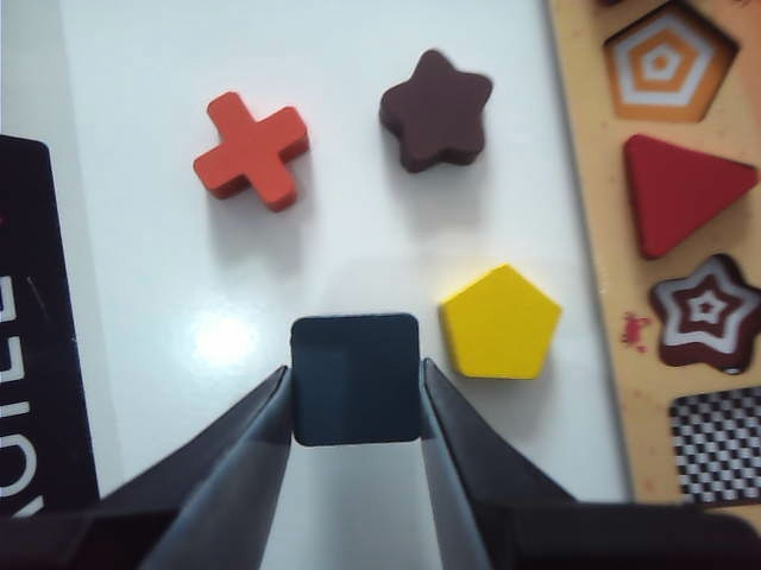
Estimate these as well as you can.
From the lens, the yellow pentagon block near x=500, y=323 is about 158 mm away.
Measured across, the brown star block near x=438, y=109 comes to 30 mm.
The scene depth at the dark navy cube is 132 mm.
Relative to the camera, the brown star block near x=438, y=109 sits at a depth of 159 mm.
From the viewpoint of this photo, the orange cross block near x=252, y=150 is 154 mm away.
